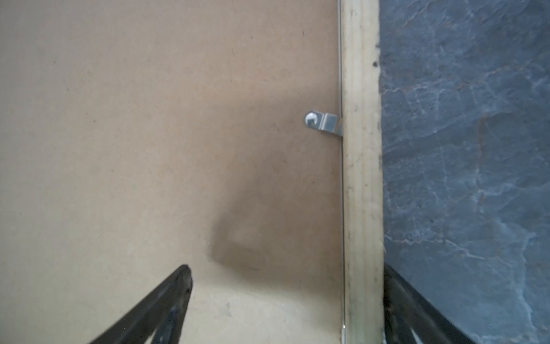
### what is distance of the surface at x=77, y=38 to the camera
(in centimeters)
13.8 centimeters

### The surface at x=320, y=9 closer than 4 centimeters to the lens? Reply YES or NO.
NO

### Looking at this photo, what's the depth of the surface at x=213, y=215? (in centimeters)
12.1 centimeters

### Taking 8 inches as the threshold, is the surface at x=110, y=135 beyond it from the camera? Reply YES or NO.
NO

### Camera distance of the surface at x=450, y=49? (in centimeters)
8.9 centimeters

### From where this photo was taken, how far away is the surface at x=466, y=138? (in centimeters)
8.8 centimeters

